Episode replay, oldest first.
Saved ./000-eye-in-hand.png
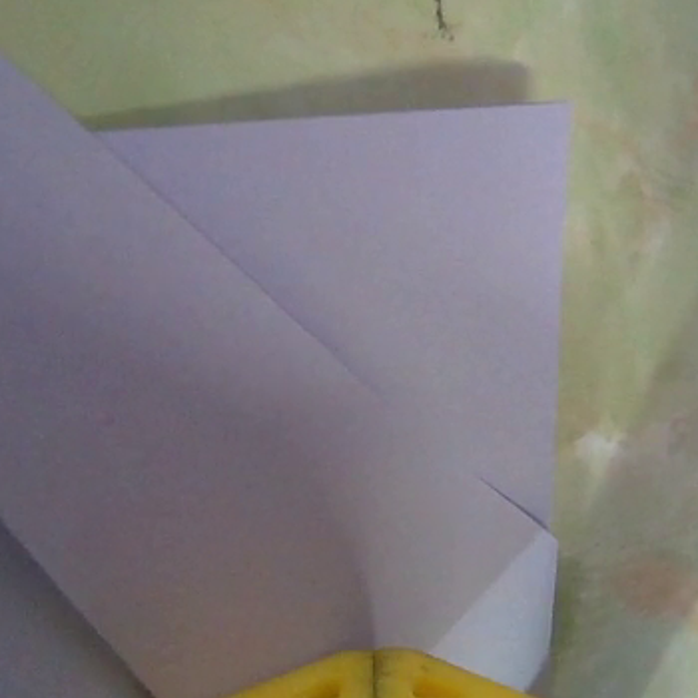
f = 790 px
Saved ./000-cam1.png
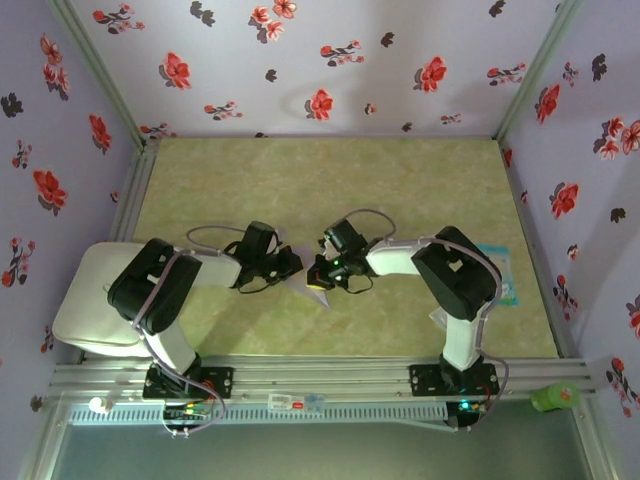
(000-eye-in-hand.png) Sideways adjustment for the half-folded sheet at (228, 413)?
left 1.4 cm
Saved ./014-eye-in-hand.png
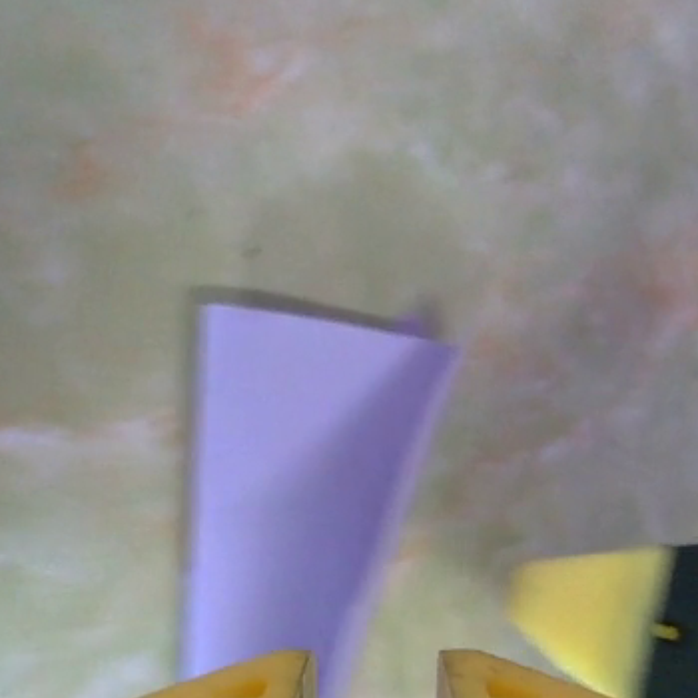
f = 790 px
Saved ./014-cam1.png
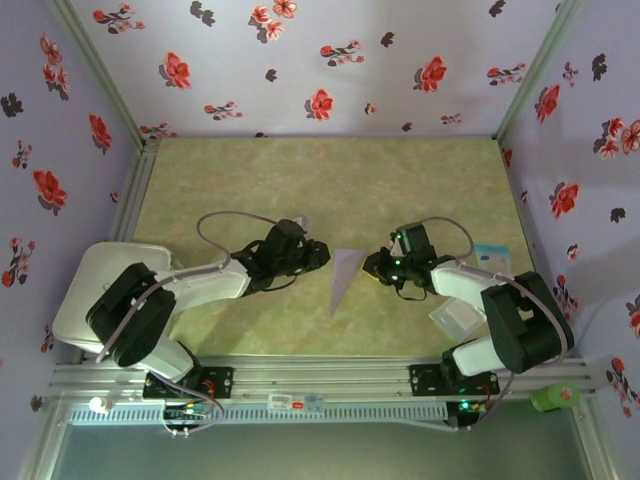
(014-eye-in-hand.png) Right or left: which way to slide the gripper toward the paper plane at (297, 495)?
left
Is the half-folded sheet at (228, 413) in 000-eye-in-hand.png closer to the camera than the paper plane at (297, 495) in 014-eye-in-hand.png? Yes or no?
yes
